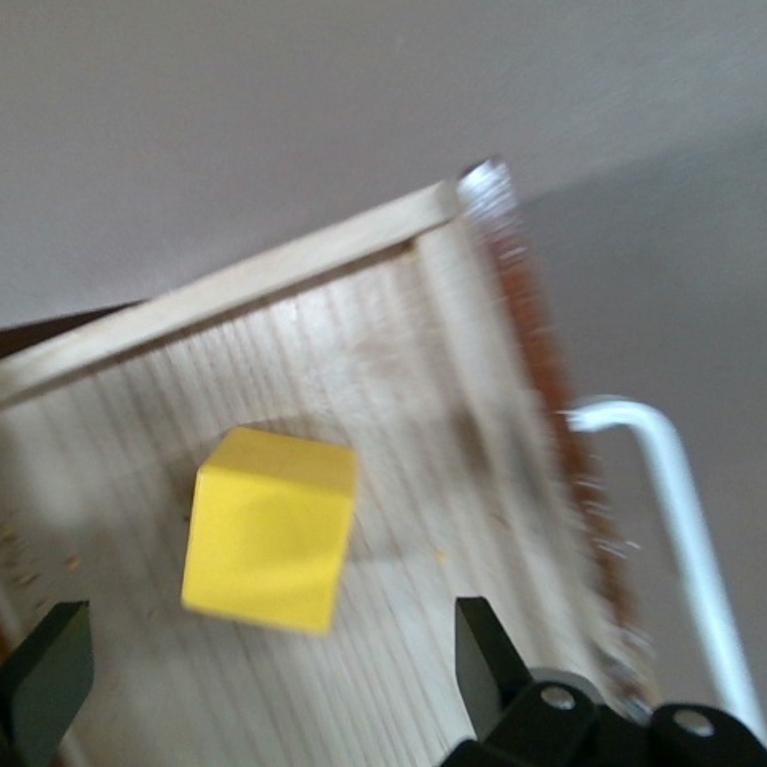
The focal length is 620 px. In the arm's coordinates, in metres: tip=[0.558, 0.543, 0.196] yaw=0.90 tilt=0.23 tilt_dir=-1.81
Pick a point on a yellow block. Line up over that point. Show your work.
Yellow block: pixel (274, 494)
Going straight down, the gripper lands at: (302, 551)
Gap right in the picture ≈ -0.009 m
Gap up in the picture ≈ 0.019 m
Picture right, in the arm's axes = (cos(yaw), sin(yaw)) = (cos(0.90), sin(0.90)) = (0.622, 0.783)
Picture up, in the arm's axes = (-sin(yaw), cos(yaw)) = (-0.783, 0.622)
Move = gap right × picture right + gap up × picture up = -0.009 × (0.622, 0.783) + 0.019 × (-0.783, 0.622) = (-0.020, 0.005) m
New position = tip + move = (0.558, 0.543) + (-0.020, 0.005) = (0.538, 0.548) m
Distance to move = √((-0.020)² + 0.005²) = 0.021 m
Already lined up (within 0.02 m)? 0.021 ≥ 0.02, so no
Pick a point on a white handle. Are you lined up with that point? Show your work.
White handle: pixel (657, 438)
Going straight down, the gripper lands at: (302, 551)
Gap right in the picture ≈ 0.155 m
Gap up in the picture ≈ -0.004 m
Picture right, in the arm's axes = (cos(yaw), sin(yaw)) = (cos(0.90), sin(0.90)) = (0.622, 0.783)
Picture up, in the arm's axes = (-sin(yaw), cos(yaw)) = (-0.783, 0.622)
Move = gap right × picture right + gap up × picture up = 0.155 × (0.622, 0.783) + (-0.004) × (-0.783, 0.622) = (0.100, 0.119) m
New position = tip + move = (0.558, 0.543) + (0.100, 0.119) = (0.658, 0.662) m
Distance to move = √(0.100² + 0.119²) = 0.155 m
Lined up (within 0.02 m)? 0.155 ≥ 0.02, so no
